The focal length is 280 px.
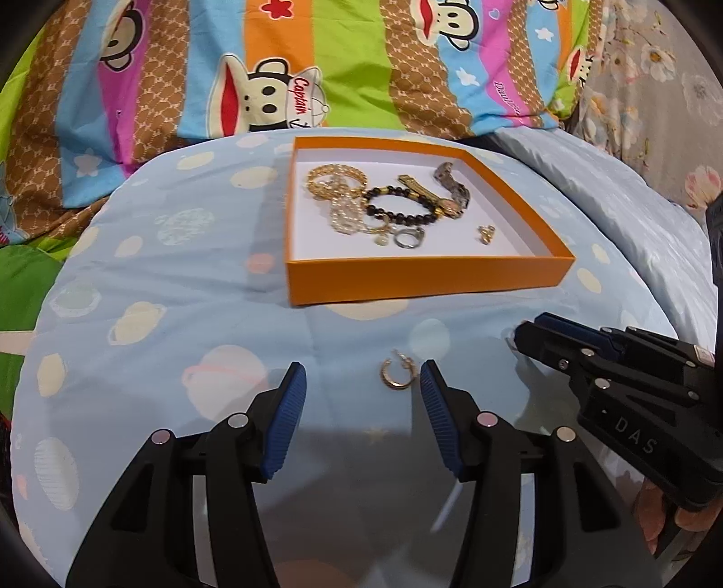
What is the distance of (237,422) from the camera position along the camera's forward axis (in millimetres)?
73

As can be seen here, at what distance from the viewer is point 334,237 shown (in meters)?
0.195

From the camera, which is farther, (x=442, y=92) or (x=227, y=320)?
(x=442, y=92)

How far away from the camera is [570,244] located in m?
0.243

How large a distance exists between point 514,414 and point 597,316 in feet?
0.460

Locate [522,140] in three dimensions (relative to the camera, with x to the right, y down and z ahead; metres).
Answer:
(0.311, -0.295, 0.411)

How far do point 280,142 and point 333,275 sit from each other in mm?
279

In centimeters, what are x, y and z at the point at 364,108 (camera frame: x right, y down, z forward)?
(0.6, -34.8, 44.0)

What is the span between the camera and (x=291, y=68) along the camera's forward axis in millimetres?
364

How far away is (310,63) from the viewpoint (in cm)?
36.7

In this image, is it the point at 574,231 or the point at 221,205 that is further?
the point at 574,231

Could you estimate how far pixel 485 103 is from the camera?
464 millimetres

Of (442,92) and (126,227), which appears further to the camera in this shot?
(442,92)

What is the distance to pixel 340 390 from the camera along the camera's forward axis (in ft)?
0.408

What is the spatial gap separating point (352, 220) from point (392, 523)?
19.1 centimetres

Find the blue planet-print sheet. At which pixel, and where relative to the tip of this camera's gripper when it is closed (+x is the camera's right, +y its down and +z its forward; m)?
(181, 317), offset (-0.105, -0.021, 0.007)

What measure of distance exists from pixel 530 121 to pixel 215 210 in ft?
2.487

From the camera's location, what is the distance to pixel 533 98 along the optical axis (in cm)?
52.9

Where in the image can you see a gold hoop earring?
(396, 374)
